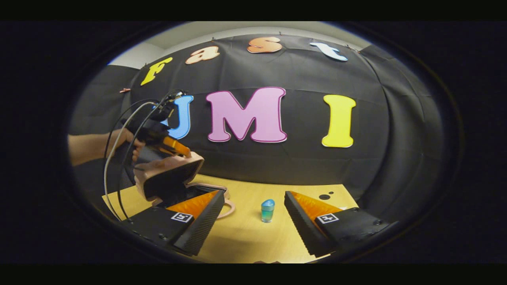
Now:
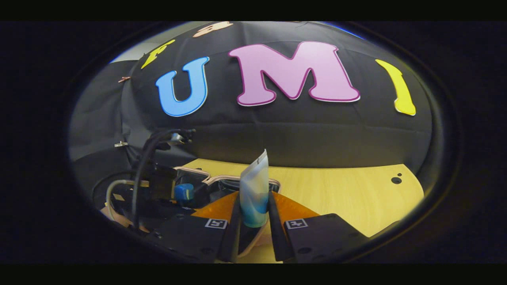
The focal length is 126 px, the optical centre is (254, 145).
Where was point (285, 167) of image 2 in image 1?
[240, 181]
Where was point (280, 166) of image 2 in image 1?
[235, 181]
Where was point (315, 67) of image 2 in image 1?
[258, 116]
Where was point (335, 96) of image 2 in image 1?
[267, 139]
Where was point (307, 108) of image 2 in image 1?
[249, 146]
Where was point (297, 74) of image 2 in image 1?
[244, 122]
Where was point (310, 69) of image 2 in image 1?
[254, 118]
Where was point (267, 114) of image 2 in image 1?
[225, 147]
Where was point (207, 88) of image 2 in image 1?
[190, 123]
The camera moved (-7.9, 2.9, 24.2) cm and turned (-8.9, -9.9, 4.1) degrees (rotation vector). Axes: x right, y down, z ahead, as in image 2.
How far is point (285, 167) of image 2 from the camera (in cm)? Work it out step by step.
Match in image 1: (240, 181)
Lens distortion: too large to triangulate
Depth ~ 49.0 cm
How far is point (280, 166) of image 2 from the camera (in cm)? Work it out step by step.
Match in image 1: (235, 181)
Lens distortion: too large to triangulate
Depth ~ 50.1 cm
